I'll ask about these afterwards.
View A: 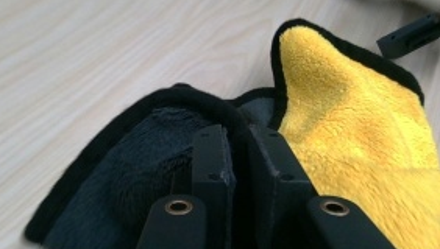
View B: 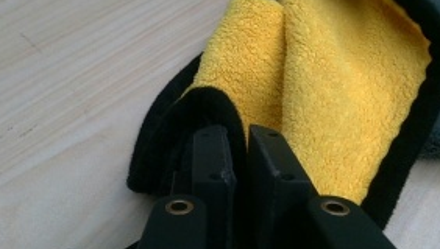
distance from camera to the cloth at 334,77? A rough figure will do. 14 centimetres
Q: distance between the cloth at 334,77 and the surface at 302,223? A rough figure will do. 8 centimetres
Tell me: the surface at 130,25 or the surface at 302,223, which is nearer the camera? the surface at 302,223
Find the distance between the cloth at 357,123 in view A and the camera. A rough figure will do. 18 centimetres
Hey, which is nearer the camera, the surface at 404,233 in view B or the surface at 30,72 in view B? the surface at 404,233 in view B
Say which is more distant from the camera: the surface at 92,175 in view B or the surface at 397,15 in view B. the surface at 397,15 in view B
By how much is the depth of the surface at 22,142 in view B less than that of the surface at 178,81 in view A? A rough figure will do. 9 centimetres
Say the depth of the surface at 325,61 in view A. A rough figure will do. 19 centimetres
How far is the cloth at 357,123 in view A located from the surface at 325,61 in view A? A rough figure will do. 4 centimetres
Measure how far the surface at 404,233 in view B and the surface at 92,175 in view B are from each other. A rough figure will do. 14 centimetres
